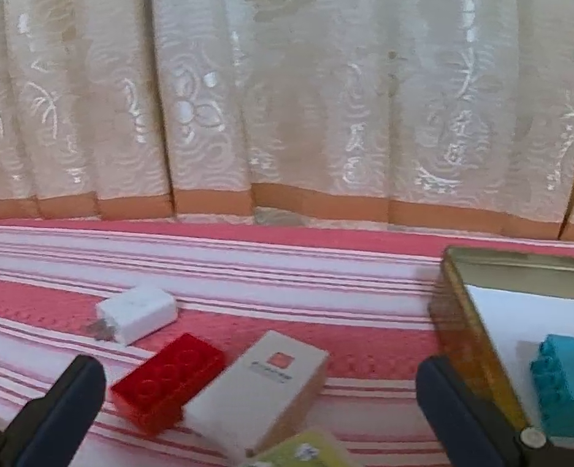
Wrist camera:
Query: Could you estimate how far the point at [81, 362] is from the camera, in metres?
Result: 0.089 m
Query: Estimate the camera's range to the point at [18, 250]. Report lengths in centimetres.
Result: 33.7 cm
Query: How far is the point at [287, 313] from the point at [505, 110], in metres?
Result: 0.322 m
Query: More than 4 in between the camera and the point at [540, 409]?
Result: yes
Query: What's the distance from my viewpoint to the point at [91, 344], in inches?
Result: 8.7 in
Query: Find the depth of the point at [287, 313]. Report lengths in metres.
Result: 0.275 m
